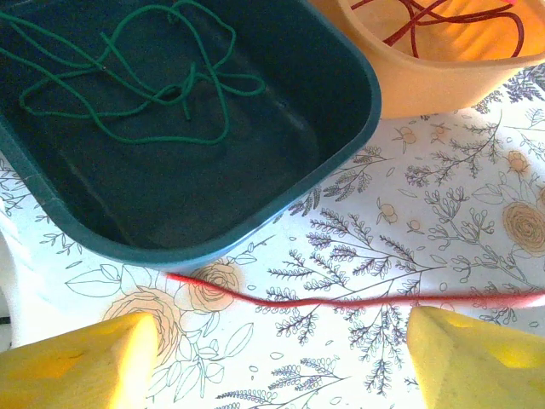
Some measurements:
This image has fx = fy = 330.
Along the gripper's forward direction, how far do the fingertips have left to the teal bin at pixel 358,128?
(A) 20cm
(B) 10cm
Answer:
B
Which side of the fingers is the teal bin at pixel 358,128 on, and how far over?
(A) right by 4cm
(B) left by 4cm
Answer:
A
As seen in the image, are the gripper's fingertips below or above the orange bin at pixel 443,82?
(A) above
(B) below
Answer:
B
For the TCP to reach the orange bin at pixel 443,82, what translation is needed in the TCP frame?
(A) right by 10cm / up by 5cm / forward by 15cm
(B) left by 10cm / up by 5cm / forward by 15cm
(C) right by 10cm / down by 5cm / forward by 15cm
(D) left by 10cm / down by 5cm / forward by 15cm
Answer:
A
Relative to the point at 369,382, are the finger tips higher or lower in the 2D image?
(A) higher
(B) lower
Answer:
A
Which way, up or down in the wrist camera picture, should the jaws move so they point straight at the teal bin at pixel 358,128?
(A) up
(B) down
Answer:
A
